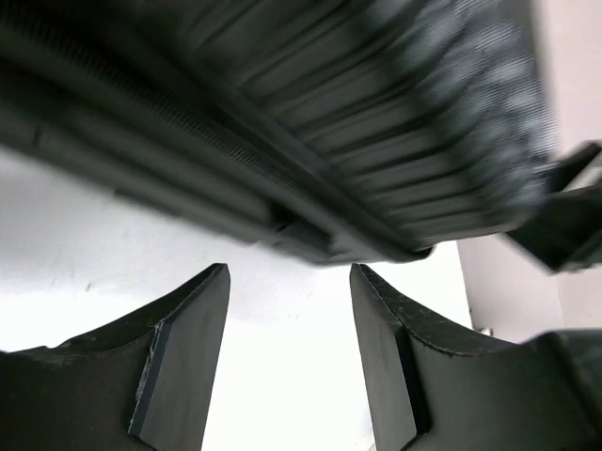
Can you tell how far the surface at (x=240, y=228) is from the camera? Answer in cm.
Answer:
Close to 22 centimetres.
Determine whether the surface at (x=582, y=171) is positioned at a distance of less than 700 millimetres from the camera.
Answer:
yep
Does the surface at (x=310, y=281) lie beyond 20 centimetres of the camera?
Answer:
yep
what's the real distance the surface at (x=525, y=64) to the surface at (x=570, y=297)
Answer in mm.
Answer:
Roughly 665 millimetres in a straight line.
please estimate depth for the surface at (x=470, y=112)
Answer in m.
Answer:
The depth is 0.15 metres.
